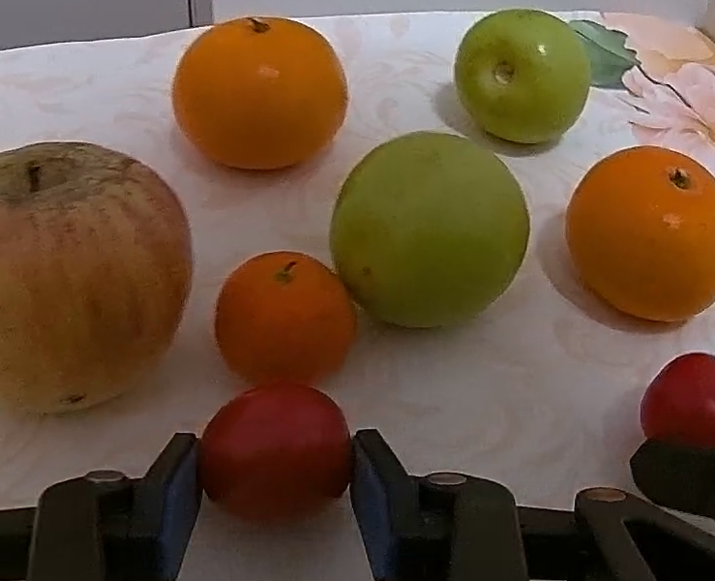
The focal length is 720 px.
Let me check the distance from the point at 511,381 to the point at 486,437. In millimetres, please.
21
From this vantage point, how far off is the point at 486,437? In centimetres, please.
18.5
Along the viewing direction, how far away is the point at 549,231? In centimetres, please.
24.2
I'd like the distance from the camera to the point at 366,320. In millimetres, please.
209
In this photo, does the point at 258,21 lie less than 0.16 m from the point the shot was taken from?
No
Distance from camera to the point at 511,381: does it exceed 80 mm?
Yes
